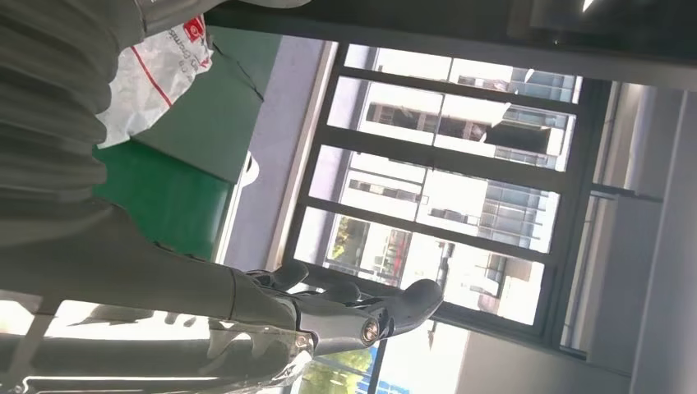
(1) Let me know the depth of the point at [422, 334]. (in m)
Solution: Roughly 2.77m
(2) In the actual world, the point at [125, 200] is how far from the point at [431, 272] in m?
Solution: Roughly 2.58m
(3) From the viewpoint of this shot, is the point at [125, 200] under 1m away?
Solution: Yep
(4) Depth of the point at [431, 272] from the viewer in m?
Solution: Roughly 2.86m
